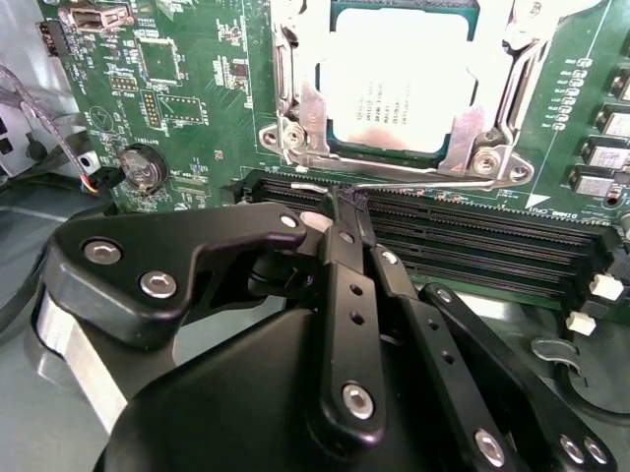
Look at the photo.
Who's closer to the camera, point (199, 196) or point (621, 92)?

Point (621, 92).

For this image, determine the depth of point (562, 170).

Approx. 0.131 meters.

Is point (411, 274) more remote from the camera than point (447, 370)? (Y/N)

Y.

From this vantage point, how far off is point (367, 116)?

Approx. 0.132 meters.

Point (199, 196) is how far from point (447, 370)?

Approx. 0.145 meters.

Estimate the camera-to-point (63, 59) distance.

Approx. 0.165 meters.

